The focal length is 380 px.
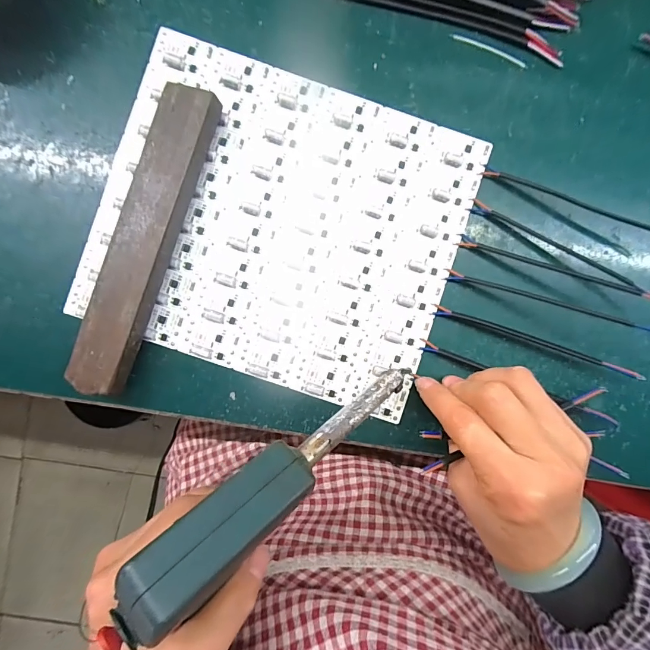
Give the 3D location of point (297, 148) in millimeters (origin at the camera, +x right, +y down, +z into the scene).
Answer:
(-19, -122, 263)

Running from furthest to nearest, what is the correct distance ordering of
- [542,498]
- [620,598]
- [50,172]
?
[50,172], [620,598], [542,498]

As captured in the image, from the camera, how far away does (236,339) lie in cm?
26.1

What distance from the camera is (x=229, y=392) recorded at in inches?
10.30

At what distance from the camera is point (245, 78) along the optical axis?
0.260m

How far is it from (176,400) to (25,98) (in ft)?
0.747

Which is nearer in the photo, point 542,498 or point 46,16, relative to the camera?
point 542,498

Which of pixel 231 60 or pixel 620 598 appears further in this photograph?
pixel 231 60

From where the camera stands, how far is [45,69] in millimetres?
257

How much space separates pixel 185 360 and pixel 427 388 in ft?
0.533

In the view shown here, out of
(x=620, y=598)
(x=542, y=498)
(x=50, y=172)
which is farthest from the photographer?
(x=50, y=172)

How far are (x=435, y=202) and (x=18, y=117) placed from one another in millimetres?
289

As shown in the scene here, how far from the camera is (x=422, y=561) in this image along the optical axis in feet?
0.913

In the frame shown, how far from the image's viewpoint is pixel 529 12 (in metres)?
0.262

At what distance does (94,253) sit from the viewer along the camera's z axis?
25.9 cm

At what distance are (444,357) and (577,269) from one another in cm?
11.1

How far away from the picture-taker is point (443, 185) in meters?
0.263

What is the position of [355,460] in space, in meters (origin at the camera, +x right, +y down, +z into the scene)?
(0.026, 0.116, 0.328)

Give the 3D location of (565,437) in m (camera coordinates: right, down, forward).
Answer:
(0.127, 0.059, 0.201)

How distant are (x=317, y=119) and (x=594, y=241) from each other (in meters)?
0.211

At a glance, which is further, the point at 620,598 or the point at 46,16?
the point at 46,16

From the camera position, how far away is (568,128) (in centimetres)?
26.7

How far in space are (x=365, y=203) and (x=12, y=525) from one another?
1.311 m
